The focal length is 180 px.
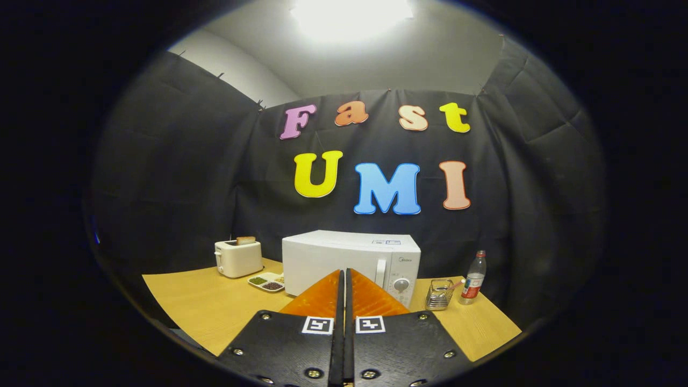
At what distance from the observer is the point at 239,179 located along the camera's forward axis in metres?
1.082

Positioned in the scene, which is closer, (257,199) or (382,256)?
(382,256)

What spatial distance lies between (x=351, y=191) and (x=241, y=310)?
2.586ft

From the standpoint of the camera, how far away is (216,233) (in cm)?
87.1

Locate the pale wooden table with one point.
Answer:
[209, 306]

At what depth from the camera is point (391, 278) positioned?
395mm

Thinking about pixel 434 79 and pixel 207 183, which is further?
pixel 434 79

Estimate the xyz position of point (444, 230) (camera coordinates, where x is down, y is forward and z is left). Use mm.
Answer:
(171, 764, -464)

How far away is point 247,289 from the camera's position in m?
0.466

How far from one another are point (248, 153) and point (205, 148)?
1.198 feet

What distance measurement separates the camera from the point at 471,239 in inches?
28.19

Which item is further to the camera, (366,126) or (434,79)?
(434,79)

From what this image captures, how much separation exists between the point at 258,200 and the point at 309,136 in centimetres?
58.9

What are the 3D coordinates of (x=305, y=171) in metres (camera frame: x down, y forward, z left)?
(-0.199, 1.013, 0.261)

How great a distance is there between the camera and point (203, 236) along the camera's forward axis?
0.775 m

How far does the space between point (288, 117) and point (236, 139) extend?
44.6cm

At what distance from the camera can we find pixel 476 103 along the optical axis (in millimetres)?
832

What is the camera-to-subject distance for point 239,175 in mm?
1080
